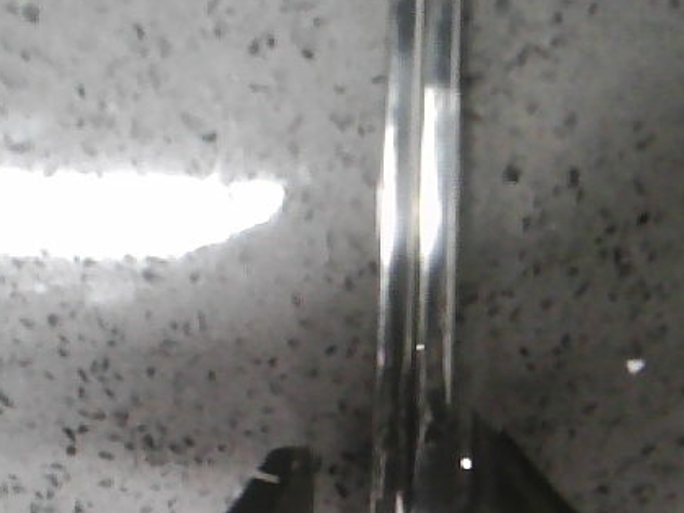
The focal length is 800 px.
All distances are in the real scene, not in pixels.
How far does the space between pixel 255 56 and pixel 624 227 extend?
59mm

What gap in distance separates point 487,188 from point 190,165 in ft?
0.142

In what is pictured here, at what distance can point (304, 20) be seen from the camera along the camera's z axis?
0.368 feet

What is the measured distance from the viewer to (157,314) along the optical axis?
0.124 meters

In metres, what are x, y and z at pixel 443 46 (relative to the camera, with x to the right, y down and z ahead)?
(0.014, -0.029, 0.112)

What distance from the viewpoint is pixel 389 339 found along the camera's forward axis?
4.87 inches

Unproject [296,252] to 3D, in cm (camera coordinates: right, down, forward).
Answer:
(-0.7, -0.1, 12.1)

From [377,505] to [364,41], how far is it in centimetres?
7.3

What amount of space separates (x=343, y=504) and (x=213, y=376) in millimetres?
31

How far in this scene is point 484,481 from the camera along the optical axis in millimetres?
100

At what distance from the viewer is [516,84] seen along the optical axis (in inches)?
4.47

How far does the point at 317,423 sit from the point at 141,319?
0.105 ft

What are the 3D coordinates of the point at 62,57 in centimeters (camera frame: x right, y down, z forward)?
(-3.8, -2.7, 11.4)

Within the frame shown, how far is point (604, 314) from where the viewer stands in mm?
122

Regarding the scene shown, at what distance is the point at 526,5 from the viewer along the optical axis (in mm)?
111

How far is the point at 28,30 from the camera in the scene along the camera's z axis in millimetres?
113

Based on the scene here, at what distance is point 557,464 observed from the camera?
0.424ft

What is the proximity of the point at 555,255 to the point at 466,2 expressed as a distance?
1.53 inches
